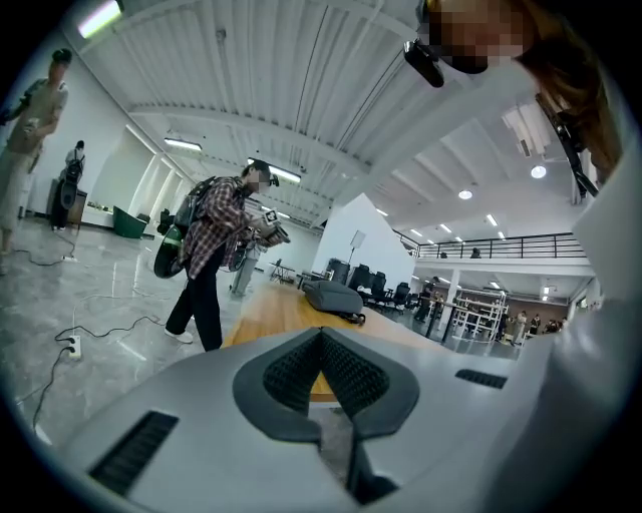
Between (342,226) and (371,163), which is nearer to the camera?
(371,163)

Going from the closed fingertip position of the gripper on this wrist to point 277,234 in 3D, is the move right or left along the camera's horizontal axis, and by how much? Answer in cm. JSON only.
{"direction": "left", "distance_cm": 23.7}

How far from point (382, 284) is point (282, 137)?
4.51m

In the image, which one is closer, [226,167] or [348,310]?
[348,310]

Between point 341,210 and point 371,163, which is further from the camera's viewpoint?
point 341,210

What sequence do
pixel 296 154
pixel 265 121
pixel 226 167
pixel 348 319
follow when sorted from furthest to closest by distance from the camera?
1. pixel 226 167
2. pixel 296 154
3. pixel 265 121
4. pixel 348 319

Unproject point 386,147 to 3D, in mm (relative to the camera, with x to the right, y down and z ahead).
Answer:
(1038, -1690, 1985)

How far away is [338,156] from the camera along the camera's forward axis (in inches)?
92.97

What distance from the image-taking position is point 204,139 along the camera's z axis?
8.679ft

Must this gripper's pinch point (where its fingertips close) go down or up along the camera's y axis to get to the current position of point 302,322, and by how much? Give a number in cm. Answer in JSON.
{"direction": "down", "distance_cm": 22.1}

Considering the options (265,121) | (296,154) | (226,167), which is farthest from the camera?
(226,167)

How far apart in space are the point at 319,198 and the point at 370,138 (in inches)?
103.94

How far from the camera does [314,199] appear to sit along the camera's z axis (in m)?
4.47

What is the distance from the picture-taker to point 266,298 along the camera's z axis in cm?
75.9

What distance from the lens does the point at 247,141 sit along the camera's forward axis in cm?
264.5

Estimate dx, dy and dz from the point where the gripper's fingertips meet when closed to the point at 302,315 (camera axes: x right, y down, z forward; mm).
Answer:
(-92, 224, 555)

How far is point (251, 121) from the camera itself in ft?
6.42

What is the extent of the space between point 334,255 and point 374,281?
4.859ft

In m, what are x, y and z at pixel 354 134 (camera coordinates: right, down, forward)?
(0.524, -1.863, 1.957)

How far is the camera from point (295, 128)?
6.900 feet

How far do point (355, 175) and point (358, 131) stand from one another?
1112mm

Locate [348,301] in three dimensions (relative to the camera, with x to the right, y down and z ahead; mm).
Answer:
(157, 262, 828)

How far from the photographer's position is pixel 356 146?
2.19 m

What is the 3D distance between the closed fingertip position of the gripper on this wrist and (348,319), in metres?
0.73

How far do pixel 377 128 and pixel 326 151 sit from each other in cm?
92.7

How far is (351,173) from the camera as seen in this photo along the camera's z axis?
294.6 centimetres

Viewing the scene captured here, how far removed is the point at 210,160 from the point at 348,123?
4145mm
